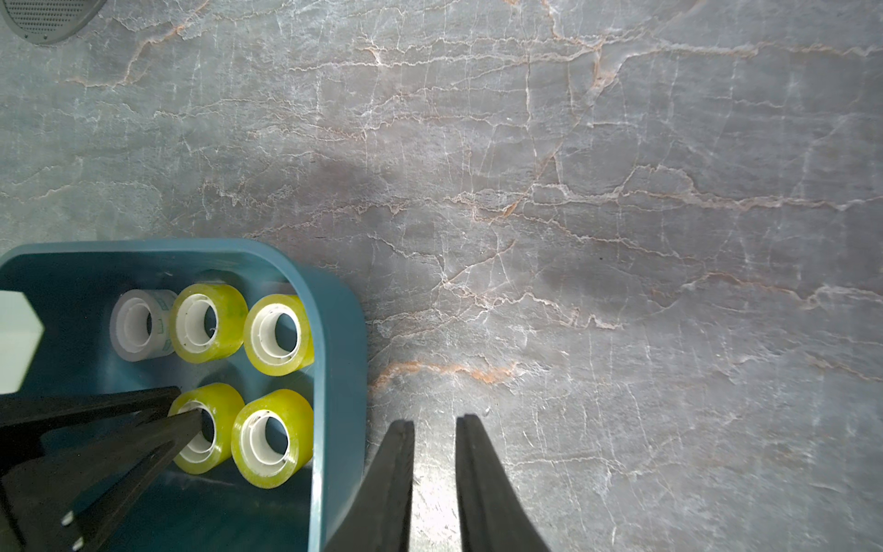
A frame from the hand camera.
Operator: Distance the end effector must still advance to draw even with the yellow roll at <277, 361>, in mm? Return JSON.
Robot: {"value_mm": 82}
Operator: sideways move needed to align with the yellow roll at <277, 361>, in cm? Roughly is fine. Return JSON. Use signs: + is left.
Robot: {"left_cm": 10}
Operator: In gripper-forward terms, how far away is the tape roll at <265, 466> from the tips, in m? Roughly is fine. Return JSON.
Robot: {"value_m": 0.05}
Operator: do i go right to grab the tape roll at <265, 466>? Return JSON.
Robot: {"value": false}
